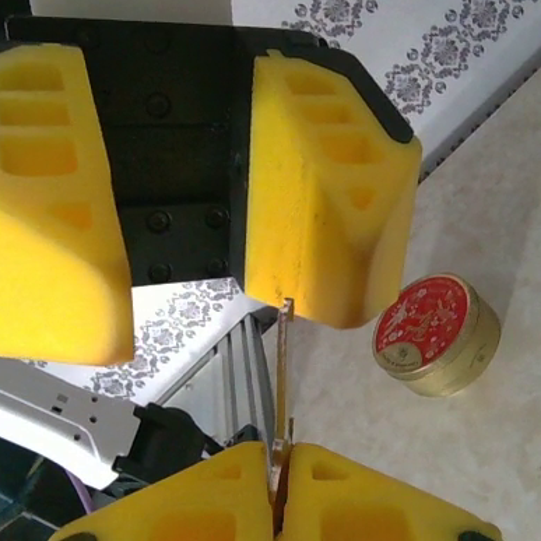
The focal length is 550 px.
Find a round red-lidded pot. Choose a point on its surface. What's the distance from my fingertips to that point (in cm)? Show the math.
Where the fingertips would meet: at (271, 475), depth ~ 9.3 cm
Round red-lidded pot: at (436, 338), depth ~ 42.4 cm
Ahead = object depth - fingertip depth = 42.4 - 9.3 = 33.1 cm
Right of the fingertips ~ 13.0 cm
Down from the fingertips ~ 2.0 cm
Straight-line distance = sqrt(ahead**2 + right**2 + down**2) = sqrt(33.1**2 + 13.0**2 + 2.0**2) = 35.6 cm
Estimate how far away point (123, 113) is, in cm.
13.4
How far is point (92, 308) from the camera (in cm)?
7.4
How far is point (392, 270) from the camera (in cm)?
9.8
